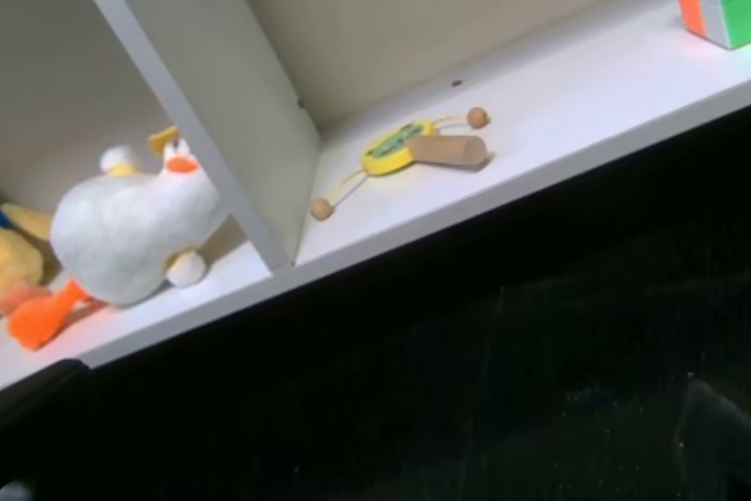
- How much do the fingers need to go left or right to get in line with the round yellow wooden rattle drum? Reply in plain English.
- 3 mm right to line up with the round yellow wooden rattle drum.
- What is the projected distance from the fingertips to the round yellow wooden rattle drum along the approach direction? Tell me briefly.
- About 260 mm, forward only.
